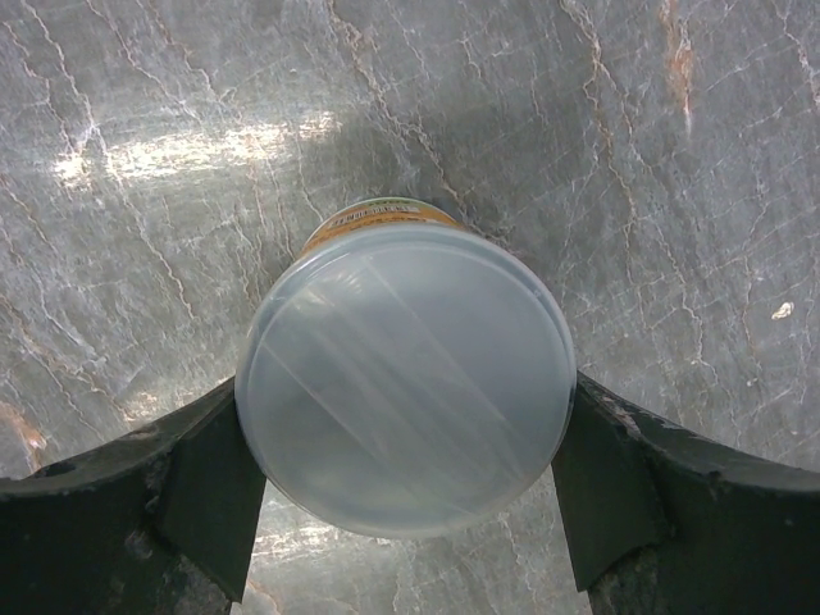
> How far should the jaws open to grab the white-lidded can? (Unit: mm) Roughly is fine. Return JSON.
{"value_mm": 73}
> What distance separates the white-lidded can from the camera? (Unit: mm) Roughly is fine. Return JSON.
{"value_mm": 106}
